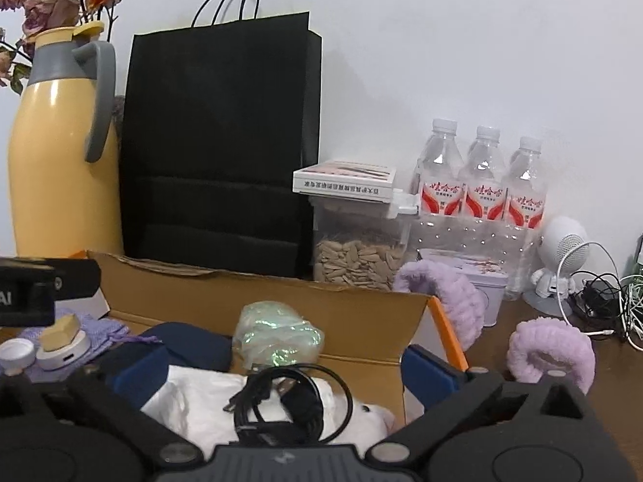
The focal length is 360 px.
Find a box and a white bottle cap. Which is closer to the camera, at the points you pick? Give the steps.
Box: at (348, 179), depth ~ 33.0 cm
White bottle cap: at (440, 125), depth ~ 40.0 cm
Compare the depths: 33.0 < 40.0
Closer to the camera: box
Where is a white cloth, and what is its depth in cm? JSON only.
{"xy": [192, 398], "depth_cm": 16.1}
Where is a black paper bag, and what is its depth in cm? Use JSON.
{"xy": [222, 118], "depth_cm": 39.2}
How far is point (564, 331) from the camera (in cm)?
23.3
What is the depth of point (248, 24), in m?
0.346
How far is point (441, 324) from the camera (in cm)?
22.7
